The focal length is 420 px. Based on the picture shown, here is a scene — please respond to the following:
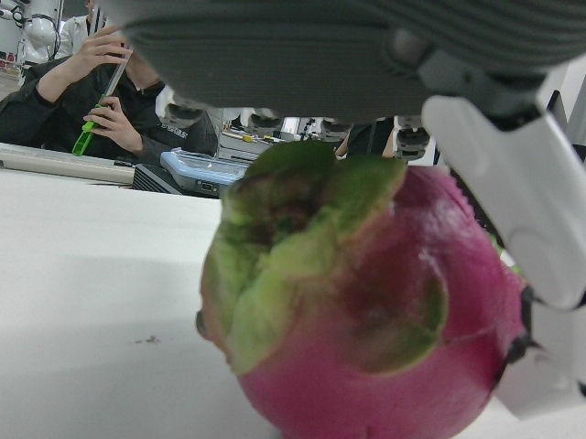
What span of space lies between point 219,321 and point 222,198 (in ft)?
0.105

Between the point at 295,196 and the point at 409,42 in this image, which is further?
the point at 295,196

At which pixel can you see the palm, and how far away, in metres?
(275, 46), 0.079 metres

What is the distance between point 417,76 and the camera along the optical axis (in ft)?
0.274

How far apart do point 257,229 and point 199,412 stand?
0.318ft

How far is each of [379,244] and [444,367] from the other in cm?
3.1

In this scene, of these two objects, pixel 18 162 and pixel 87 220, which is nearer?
pixel 87 220

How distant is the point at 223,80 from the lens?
88 mm

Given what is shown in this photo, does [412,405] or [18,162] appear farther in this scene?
[18,162]

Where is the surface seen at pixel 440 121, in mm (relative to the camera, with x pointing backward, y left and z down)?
(-82, -28, -19)

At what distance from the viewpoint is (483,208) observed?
8.4 cm

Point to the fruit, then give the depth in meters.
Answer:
[366, 310], 0.094 meters

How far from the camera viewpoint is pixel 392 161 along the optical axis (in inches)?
4.11

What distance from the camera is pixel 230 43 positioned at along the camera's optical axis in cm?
7.9

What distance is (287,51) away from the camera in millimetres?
80

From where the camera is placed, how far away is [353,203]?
98 millimetres

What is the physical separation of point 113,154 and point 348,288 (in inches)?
43.89

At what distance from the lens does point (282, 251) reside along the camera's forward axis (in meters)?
0.098

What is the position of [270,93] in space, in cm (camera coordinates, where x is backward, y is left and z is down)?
(-9.2, 0.5, -2.7)
